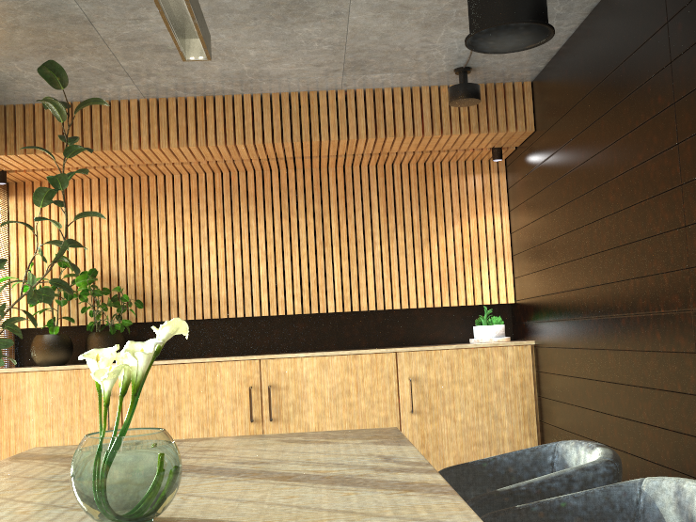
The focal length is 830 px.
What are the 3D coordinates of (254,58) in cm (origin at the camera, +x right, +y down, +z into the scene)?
(-70, -151, 622)

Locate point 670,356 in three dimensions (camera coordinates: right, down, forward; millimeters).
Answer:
(1789, 533, 4656)

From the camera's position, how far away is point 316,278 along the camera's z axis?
27.2 feet

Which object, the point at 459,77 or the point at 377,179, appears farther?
the point at 377,179

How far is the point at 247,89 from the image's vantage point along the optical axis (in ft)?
22.9

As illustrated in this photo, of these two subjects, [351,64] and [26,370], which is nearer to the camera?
[351,64]

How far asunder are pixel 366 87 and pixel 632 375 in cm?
331

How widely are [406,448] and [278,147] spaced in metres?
4.28

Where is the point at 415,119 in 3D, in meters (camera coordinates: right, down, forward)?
(0.57, -1.20, 7.13)

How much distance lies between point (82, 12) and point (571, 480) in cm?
408

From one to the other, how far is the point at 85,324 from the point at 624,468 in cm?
508

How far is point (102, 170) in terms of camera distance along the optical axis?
25.5ft

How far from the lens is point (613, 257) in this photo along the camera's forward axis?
17.9 feet

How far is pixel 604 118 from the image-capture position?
551 centimetres

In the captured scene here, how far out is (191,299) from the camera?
8.04 metres

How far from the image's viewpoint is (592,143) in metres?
5.76

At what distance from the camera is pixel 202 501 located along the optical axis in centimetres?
247

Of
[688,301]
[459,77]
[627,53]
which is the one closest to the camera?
[688,301]

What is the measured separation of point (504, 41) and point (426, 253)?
355 centimetres

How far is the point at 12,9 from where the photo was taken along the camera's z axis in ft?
16.7

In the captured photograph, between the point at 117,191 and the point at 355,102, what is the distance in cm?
257

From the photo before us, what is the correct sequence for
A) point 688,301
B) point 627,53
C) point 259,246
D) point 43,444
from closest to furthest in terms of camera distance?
point 688,301 → point 627,53 → point 43,444 → point 259,246

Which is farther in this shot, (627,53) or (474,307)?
(474,307)
